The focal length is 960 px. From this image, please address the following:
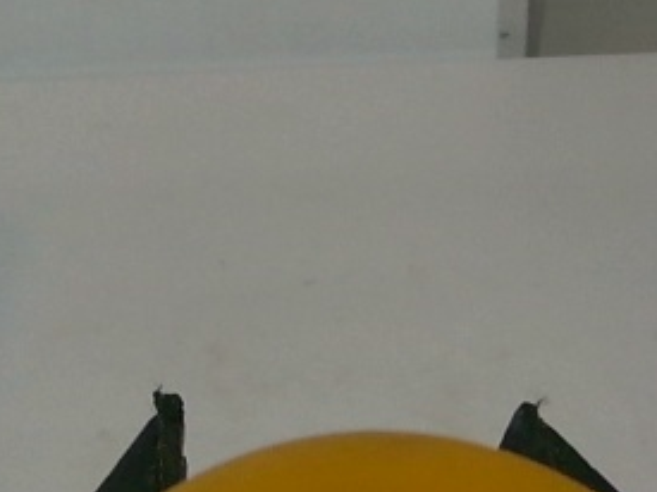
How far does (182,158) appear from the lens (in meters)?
0.55

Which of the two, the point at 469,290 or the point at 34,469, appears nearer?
the point at 34,469

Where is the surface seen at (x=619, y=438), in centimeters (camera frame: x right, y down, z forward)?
(11.8, 7.8, 40.2)

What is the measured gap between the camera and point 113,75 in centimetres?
62.9

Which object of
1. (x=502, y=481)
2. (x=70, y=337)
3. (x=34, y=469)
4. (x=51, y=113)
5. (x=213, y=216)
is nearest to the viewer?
(x=502, y=481)

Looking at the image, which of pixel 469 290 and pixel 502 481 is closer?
pixel 502 481

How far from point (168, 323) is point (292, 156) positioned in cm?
14.4

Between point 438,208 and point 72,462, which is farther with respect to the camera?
point 438,208

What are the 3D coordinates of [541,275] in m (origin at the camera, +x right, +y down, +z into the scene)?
(0.103, 0.014, 0.475)

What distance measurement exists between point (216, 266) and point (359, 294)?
7.4 centimetres

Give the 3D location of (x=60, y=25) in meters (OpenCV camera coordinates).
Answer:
(-0.176, -0.146, 0.620)

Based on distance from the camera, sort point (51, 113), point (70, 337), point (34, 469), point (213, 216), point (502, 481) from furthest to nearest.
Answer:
point (51, 113) → point (213, 216) → point (70, 337) → point (34, 469) → point (502, 481)

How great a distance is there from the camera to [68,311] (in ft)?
1.50

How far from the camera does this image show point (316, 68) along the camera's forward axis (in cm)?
62.1

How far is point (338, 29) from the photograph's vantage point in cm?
63.0

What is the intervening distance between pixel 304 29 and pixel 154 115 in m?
0.12

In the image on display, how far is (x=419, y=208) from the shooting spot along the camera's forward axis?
51.4 cm

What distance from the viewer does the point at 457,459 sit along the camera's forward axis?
82 millimetres

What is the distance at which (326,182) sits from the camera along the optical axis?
1.742 feet

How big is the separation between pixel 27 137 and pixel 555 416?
0.34 m

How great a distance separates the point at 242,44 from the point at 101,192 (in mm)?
164

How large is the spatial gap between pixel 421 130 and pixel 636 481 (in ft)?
0.82

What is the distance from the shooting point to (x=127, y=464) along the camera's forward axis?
0.11 meters
